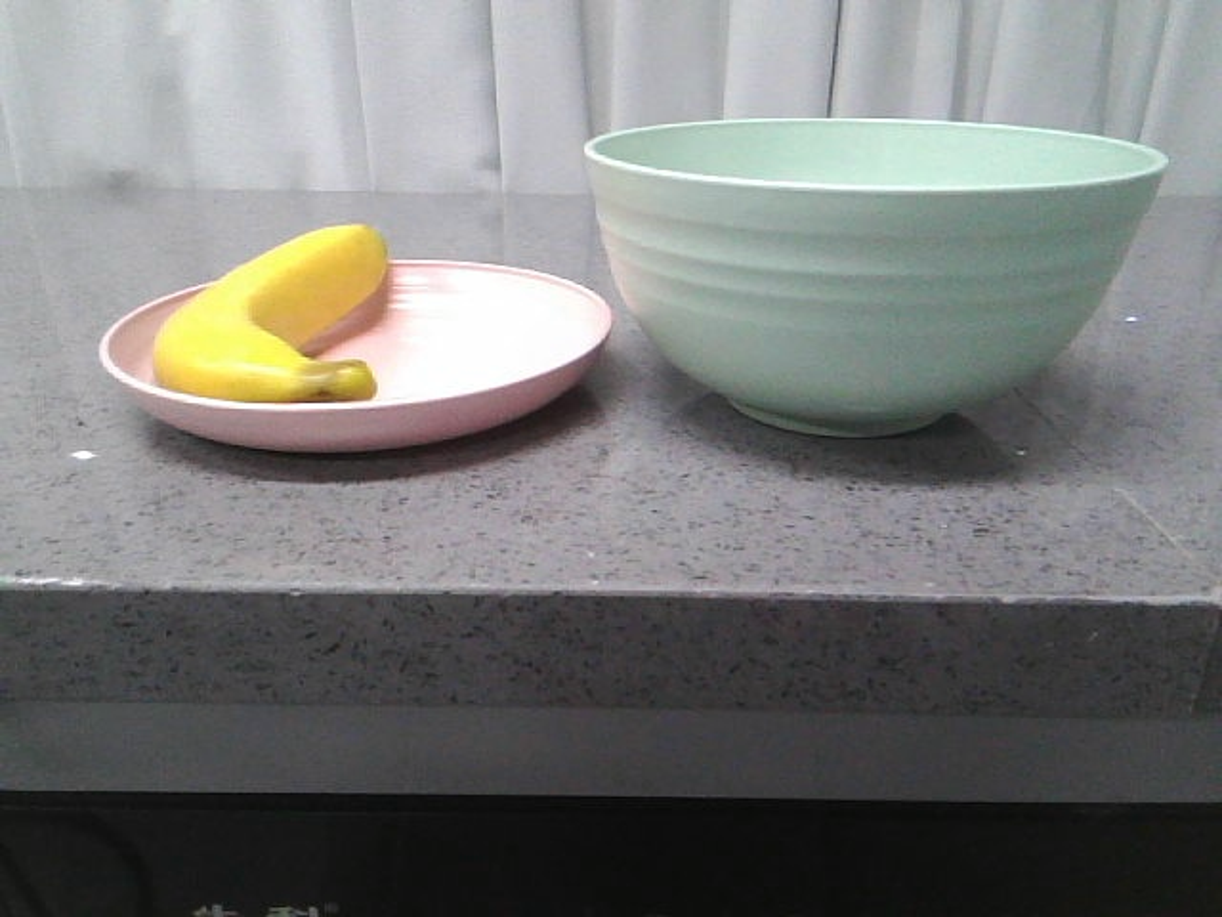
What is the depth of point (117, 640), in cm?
26.1
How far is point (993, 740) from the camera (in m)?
0.29
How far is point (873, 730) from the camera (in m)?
0.29
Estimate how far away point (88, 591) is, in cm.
25.6
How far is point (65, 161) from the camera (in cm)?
83.7
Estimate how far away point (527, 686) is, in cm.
26.4
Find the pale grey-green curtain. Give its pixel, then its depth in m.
(1148, 71), 0.814 m
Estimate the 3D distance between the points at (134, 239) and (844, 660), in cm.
81.8
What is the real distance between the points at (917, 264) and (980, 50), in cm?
67.8
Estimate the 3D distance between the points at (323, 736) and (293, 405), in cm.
10.5
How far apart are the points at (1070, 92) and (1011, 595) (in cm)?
70.7
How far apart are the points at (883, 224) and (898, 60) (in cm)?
63.3
